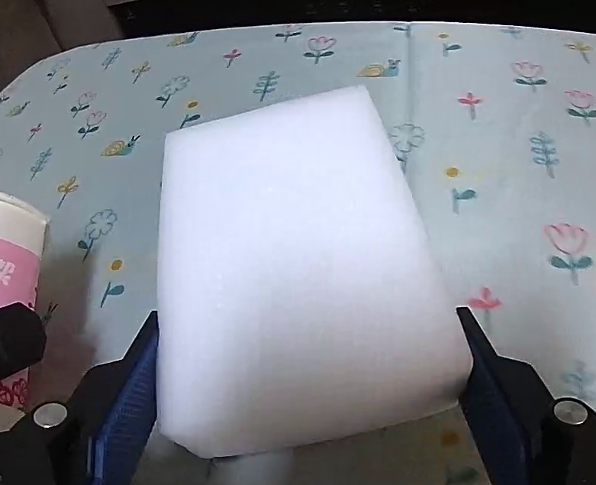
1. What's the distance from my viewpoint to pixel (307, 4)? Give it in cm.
43.6 cm.
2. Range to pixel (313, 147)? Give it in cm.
13.1 cm.
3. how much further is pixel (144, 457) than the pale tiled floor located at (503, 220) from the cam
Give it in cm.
Not visible.
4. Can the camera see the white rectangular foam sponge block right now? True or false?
True.
